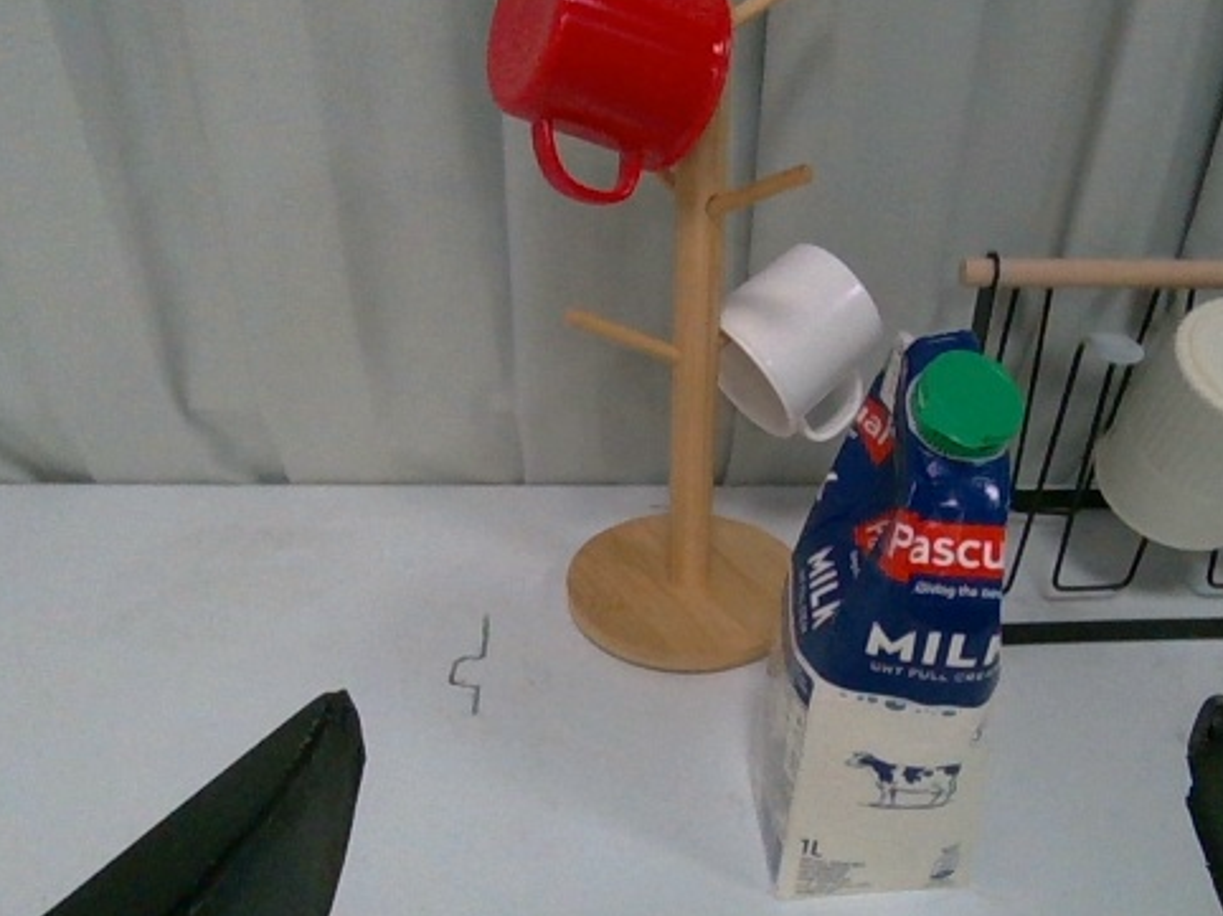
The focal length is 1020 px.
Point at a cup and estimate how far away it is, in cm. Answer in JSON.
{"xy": [803, 323], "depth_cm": 46.4}
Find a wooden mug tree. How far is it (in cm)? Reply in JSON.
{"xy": [673, 589], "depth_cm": 52.0}
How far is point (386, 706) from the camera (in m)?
0.47
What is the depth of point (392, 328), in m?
0.55
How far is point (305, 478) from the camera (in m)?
0.62
